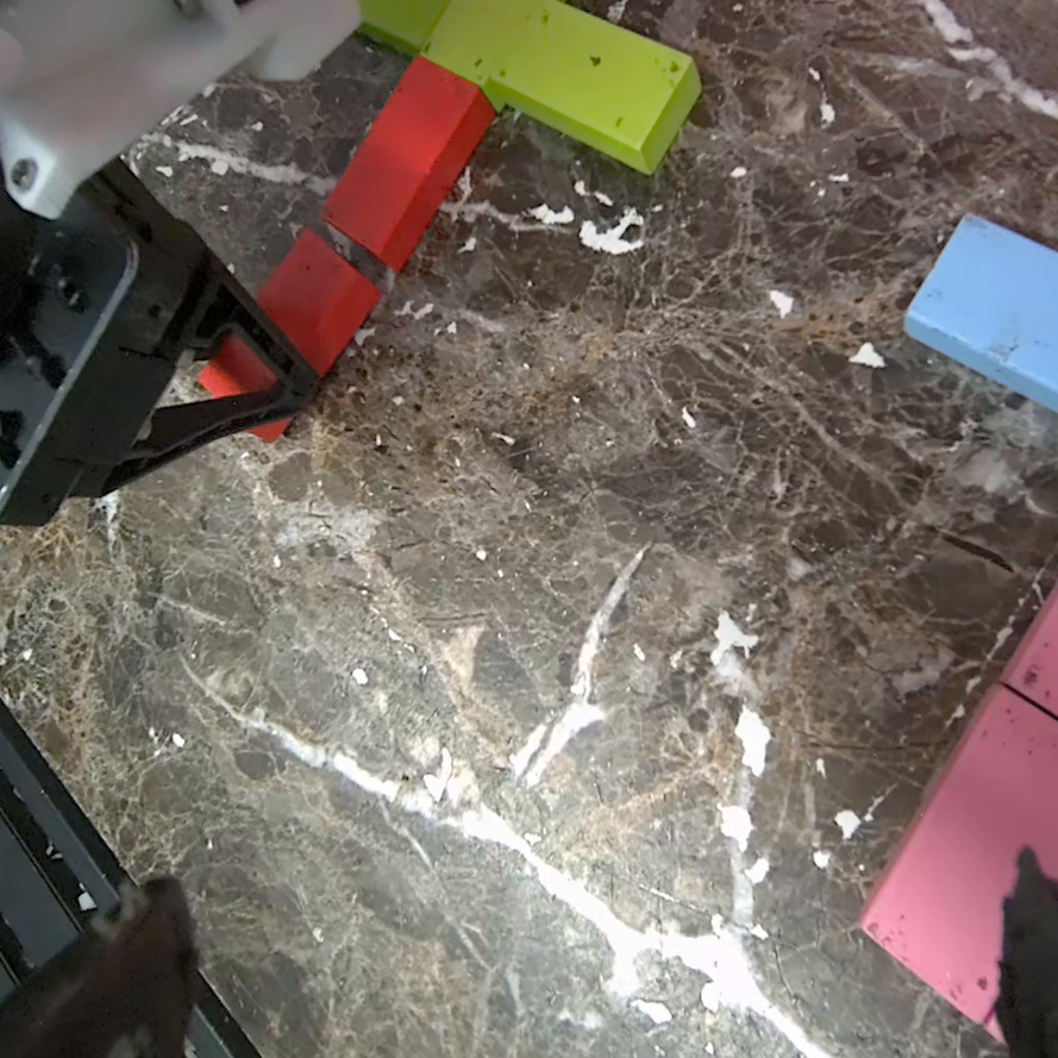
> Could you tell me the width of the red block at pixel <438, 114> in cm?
~3.3 cm
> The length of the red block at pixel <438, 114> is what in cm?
~6.0 cm
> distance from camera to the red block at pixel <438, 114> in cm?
~26.2 cm
